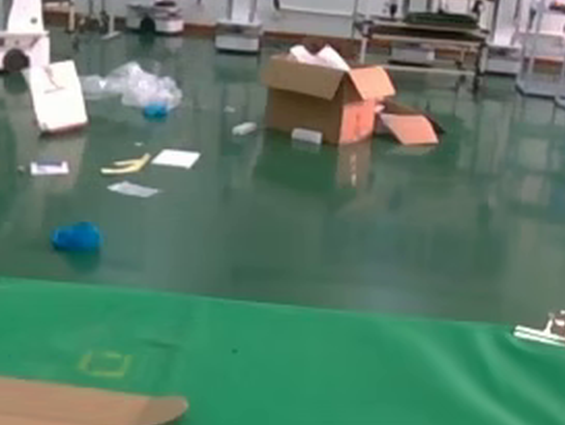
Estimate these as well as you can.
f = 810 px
Tell me the distance between the camera and the spot at pixel (154, 378). Use m.
=> around 0.66 m
What distance is there between the spot at pixel (352, 235) and the spot at pixel (23, 160)? Use m.
=> around 1.55 m
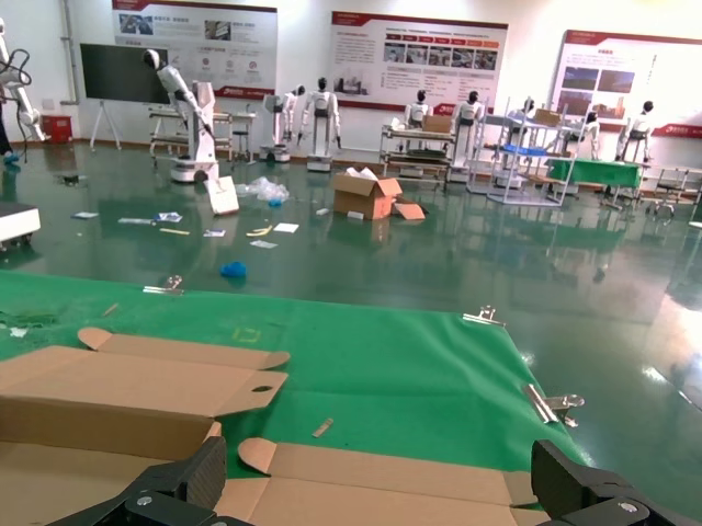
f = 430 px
Tell me the distance between the camera and the spot at pixel (484, 243). Use m.
=> around 3.98 m
What distance is there between the spot at pixel (88, 135) and the spot at pixel (484, 243)? Use m.
=> around 6.14 m
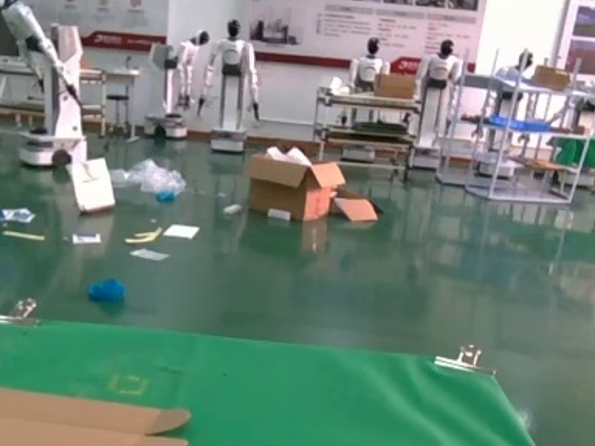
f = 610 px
Tell me the distance between the camera and the spot at pixel (403, 30). Use m.
=> around 6.43 m
What distance is there between the spot at pixel (259, 381) and the spot at pixel (326, 373)? Use m.
=> around 0.09 m
